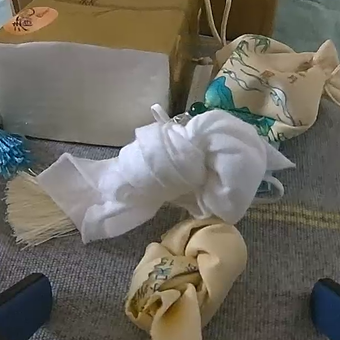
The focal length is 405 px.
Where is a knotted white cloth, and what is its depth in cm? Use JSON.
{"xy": [185, 168], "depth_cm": 13.7}
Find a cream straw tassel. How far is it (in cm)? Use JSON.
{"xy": [40, 212], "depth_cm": 17.2}
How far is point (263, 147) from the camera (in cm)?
13.8
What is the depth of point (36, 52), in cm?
17.2
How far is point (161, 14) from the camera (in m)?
0.191
